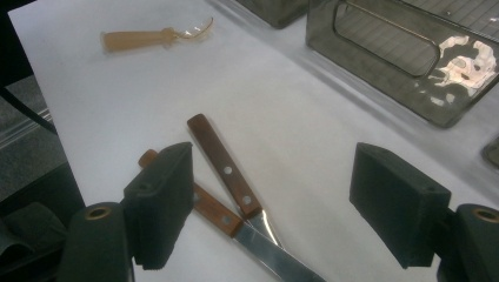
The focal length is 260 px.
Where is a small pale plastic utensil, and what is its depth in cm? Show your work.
Location: (121, 40)
Endpoints: (104, 43), (210, 28)
Apparent size = √((210 − 104)² + (43 − 28)²) = 107 px
Physical size ≈ 11.9 cm
Distance from the camera = focal length × physical size / apparent size = 260 × 11.9 / 107 = 28.9 cm
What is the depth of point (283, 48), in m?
0.263
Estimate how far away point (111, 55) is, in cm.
28.8
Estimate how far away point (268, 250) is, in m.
0.159
